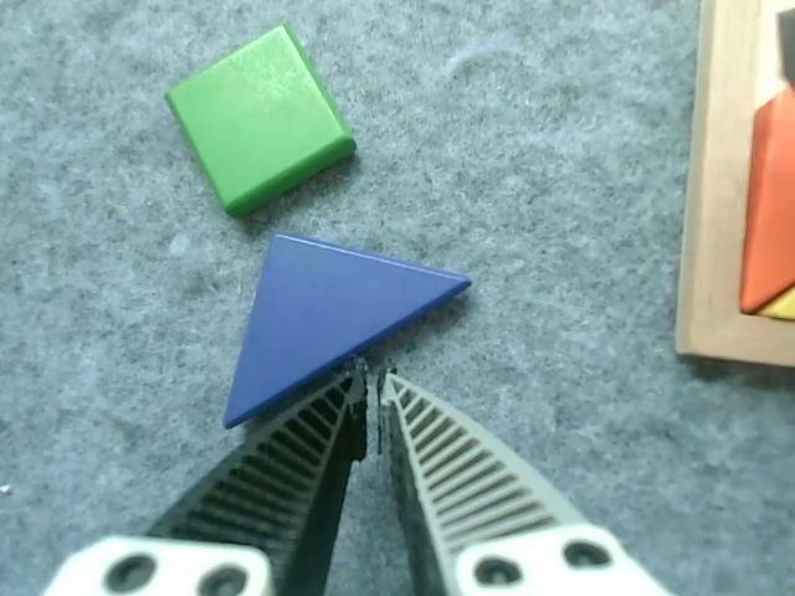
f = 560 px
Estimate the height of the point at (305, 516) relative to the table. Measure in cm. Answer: 4.7
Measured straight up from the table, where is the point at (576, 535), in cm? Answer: 5.5
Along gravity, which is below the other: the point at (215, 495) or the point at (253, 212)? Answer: point at (253, 212)
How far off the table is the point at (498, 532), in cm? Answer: 5.1
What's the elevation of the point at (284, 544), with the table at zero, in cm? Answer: 5.3
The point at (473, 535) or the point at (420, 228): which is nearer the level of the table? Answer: point at (420, 228)
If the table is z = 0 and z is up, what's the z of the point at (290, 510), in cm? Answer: 4.6
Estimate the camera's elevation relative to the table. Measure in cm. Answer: 13.4
